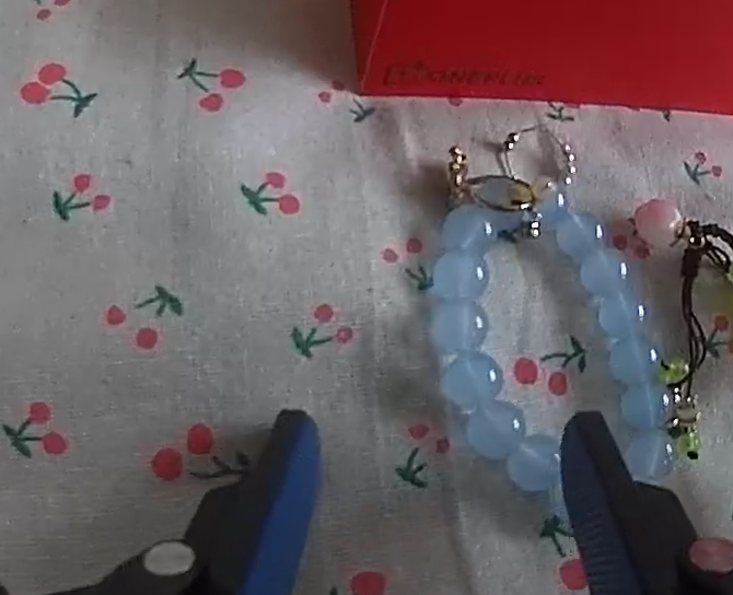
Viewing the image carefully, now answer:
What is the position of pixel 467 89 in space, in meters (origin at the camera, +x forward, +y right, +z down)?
(0.157, 0.024, -0.051)

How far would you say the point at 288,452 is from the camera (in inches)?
4.10

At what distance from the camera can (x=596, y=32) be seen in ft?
0.46

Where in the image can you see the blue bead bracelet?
(539, 330)

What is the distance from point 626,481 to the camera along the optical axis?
9.2 cm

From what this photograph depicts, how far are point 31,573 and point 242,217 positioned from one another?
3.19 inches

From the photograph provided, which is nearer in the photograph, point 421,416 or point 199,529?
point 199,529

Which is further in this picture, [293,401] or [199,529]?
[293,401]

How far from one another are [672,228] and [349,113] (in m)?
0.08

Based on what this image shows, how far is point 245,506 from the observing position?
0.298ft

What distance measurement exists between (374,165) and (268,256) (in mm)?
33

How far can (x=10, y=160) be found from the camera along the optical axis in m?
0.13

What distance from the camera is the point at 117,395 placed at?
118 mm

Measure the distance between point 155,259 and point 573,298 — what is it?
0.09 metres

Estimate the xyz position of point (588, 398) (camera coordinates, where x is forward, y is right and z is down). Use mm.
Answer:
(138, 47, 22)

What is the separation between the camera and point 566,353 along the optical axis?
5.54 inches

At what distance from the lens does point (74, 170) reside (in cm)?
12.9
